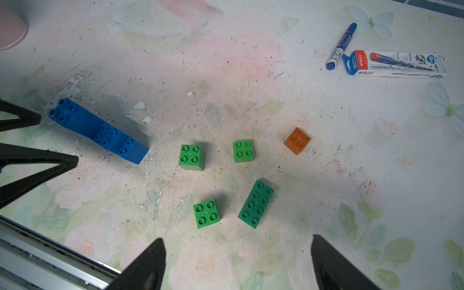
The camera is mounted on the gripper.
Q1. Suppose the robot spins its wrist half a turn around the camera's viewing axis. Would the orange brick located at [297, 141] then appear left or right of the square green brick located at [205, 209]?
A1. Left.

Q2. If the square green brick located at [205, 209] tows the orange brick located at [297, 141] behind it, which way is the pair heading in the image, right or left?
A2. Left.

